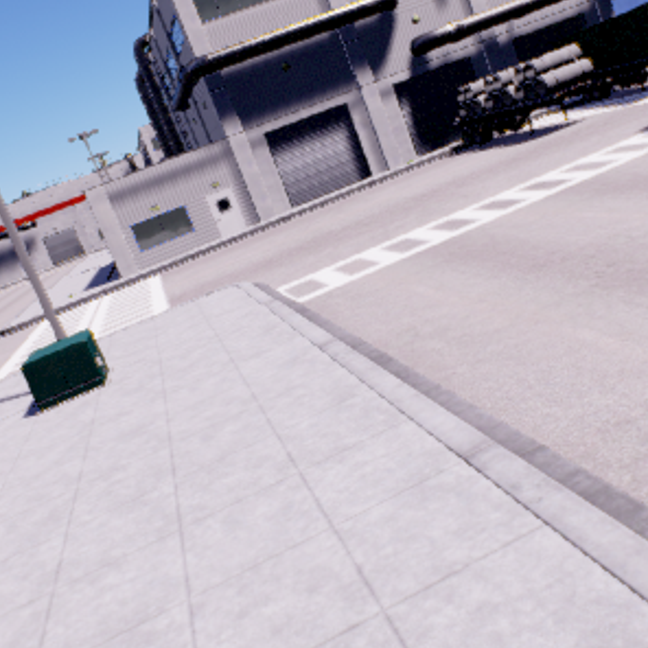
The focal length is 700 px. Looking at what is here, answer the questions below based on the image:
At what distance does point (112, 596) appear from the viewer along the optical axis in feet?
20.1

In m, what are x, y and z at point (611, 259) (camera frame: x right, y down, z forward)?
(4.33, -1.01, 10.57)

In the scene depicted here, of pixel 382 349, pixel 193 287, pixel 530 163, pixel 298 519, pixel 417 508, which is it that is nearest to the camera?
pixel 417 508

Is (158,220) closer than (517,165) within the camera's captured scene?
No

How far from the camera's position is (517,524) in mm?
4997

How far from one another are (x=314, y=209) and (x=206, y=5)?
12.3 metres

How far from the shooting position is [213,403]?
10212 mm

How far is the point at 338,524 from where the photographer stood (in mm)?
5872

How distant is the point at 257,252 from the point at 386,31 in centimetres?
1837

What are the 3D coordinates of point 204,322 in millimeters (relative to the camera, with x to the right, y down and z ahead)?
(-2797, -83, 16377)

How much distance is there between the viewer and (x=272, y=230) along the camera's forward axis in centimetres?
3407

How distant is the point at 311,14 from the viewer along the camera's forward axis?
122ft

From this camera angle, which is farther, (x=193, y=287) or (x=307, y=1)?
(x=307, y=1)

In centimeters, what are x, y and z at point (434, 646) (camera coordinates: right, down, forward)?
(64, 186, 422)

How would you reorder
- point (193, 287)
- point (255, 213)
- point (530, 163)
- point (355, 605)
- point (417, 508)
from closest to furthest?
point (355, 605), point (417, 508), point (530, 163), point (193, 287), point (255, 213)

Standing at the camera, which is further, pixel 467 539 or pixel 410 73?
pixel 410 73

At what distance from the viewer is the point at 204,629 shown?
5.21 meters

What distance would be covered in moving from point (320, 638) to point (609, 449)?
287 cm

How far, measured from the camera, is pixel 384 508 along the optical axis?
19.1ft

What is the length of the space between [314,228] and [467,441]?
22.8 metres

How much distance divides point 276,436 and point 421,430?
6.36 feet

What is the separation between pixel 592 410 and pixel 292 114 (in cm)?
3392

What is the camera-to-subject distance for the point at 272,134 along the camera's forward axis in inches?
1502
